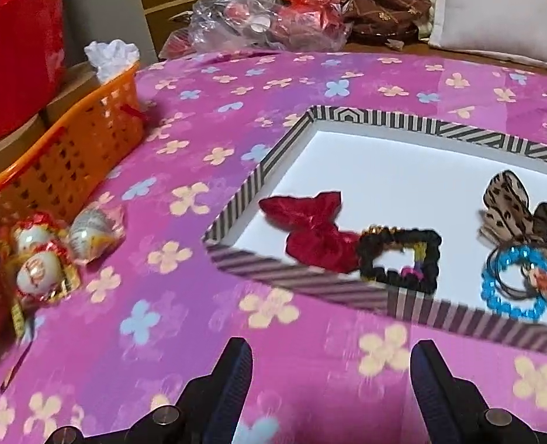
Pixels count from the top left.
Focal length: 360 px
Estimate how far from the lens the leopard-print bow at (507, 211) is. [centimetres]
That's 23.9 centimetres.

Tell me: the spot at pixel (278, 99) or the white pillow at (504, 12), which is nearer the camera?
That would be the spot at pixel (278, 99).

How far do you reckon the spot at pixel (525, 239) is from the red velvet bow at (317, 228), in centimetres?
Around 16.7 centimetres.

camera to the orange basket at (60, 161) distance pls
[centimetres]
Roughly 37.8 centimetres from the viewpoint.

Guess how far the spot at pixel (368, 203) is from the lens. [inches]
Depth: 12.7 inches.

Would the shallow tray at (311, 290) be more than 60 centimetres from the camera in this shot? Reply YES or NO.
NO

